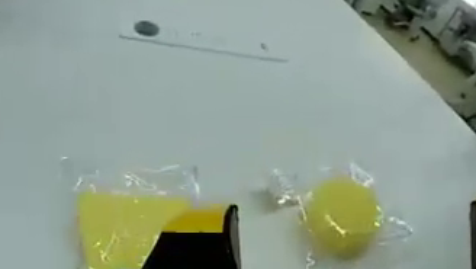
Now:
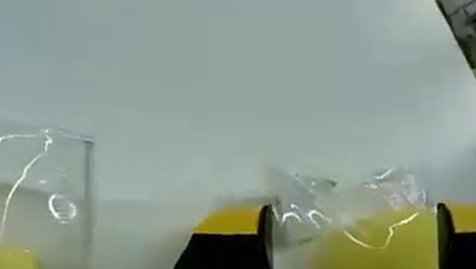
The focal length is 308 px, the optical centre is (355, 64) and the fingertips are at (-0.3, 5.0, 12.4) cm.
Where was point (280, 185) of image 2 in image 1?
[271, 182]
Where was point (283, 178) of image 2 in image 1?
[272, 177]
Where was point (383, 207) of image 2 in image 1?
[340, 176]
